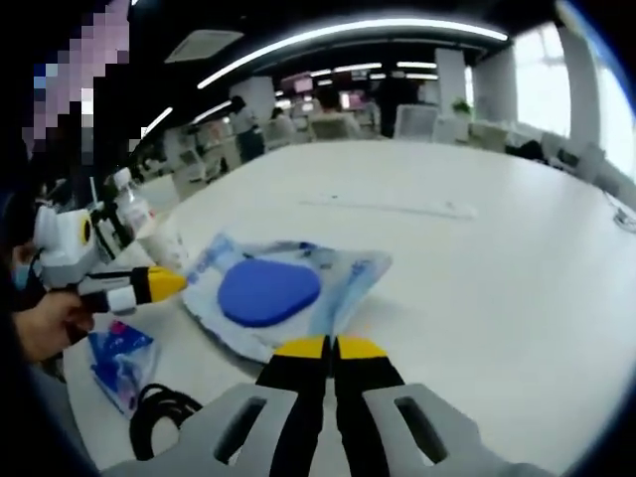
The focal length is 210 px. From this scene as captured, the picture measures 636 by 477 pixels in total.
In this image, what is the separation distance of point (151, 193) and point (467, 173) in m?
2.145

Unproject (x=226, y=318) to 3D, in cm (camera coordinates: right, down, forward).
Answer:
(-8.6, 6.5, 15.7)

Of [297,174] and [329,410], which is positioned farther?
[297,174]

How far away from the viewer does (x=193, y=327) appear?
17.7cm

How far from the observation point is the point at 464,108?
2.182 metres

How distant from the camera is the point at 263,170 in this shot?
63.3cm

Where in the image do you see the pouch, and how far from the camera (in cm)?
(353, 278), 15.1 cm

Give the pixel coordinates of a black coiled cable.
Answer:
(157, 414)

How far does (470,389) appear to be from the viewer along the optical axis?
0.096m

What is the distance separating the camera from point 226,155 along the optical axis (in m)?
3.551

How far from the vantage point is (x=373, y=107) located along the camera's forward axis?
2.591 metres

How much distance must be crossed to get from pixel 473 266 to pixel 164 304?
1.238ft

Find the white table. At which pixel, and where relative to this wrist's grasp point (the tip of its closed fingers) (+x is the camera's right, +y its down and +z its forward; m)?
(477,298), offset (0.131, -0.002, 0.029)

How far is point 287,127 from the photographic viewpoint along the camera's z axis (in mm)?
2460

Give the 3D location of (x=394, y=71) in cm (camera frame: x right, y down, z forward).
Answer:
(75.4, -193.3, 169.5)

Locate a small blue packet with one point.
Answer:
(119, 363)

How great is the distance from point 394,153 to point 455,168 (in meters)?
0.211

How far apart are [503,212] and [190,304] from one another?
1.523 ft

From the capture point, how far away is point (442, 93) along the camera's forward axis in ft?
11.412

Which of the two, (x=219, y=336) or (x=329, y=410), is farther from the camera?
(x=219, y=336)

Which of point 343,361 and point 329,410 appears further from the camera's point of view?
point 329,410
